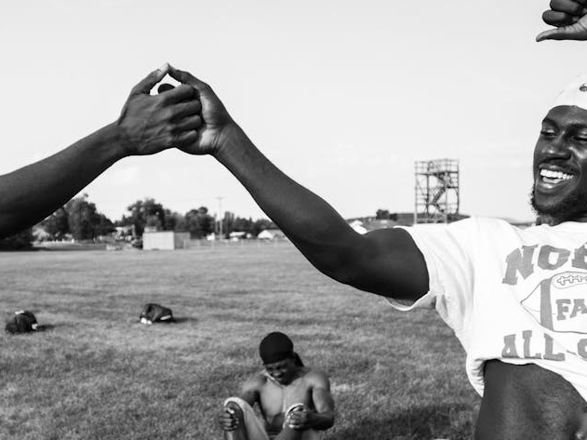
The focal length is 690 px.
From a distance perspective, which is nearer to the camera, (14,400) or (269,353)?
(269,353)

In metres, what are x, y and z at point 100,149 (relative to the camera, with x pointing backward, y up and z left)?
(-2.51, 0.25, 0.71)

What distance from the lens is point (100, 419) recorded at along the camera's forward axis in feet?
27.0

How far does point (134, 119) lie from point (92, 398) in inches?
299

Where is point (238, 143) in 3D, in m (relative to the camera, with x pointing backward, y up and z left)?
(-2.56, 0.27, 0.21)

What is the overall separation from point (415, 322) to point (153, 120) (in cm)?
1315

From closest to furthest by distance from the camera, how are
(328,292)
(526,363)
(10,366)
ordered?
(526,363)
(10,366)
(328,292)

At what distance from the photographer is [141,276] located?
32097 mm

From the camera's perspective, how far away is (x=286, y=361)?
6599mm

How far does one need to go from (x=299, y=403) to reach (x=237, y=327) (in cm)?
903

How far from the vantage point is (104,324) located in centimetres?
1614

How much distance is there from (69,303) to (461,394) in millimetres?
14686

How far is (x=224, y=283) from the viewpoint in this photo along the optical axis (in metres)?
27.1

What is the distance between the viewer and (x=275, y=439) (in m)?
6.12

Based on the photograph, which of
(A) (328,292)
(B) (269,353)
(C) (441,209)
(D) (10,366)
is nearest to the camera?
(B) (269,353)

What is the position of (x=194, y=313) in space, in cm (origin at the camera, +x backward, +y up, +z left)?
(-1781, -248, 260)

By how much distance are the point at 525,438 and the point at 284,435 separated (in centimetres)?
389

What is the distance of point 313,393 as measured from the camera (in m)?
6.58

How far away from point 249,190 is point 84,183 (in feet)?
1.93

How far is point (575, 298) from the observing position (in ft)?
7.81

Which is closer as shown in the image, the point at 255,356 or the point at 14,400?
the point at 14,400

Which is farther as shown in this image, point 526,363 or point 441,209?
point 441,209

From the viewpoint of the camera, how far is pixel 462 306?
2.53m
